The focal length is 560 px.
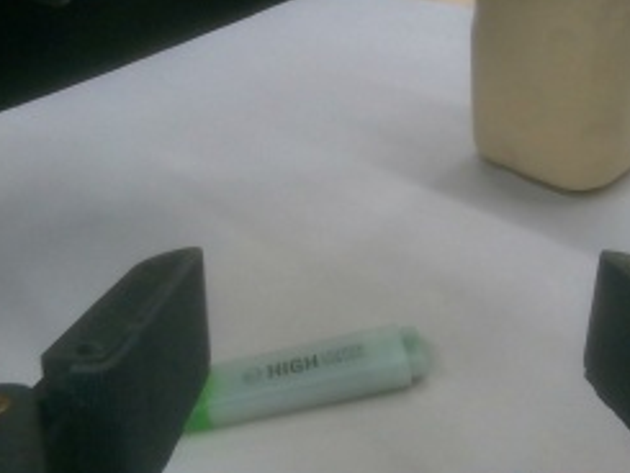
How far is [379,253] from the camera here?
27.1 centimetres

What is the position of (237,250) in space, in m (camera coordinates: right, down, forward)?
(-0.039, 0.007, 0.290)

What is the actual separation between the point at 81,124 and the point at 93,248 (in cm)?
17.4

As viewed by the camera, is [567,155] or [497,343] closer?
[497,343]

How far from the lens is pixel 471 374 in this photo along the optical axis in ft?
0.679

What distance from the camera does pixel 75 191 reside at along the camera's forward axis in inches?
14.34

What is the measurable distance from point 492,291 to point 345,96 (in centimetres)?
22.4

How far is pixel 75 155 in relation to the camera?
405 millimetres

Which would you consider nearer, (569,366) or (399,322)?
(569,366)

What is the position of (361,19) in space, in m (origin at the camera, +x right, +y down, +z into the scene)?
(0.046, -0.211, 0.543)

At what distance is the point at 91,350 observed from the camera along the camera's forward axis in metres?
0.069

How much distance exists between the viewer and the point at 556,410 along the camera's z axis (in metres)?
0.189

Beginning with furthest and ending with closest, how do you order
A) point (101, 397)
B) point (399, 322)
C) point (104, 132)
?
1. point (104, 132)
2. point (399, 322)
3. point (101, 397)

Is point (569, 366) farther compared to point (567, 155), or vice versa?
point (567, 155)

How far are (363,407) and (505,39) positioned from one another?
17.8 centimetres

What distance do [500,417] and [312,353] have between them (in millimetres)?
71

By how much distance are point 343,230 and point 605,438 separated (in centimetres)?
15.5

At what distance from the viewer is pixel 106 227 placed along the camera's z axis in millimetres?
327

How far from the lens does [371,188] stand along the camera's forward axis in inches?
12.40

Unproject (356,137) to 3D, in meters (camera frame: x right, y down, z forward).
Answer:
(0.027, -0.064, 0.363)

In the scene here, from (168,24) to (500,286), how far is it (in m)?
0.536

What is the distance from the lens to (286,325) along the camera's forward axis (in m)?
0.244

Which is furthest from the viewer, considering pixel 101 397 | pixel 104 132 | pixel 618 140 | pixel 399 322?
pixel 104 132
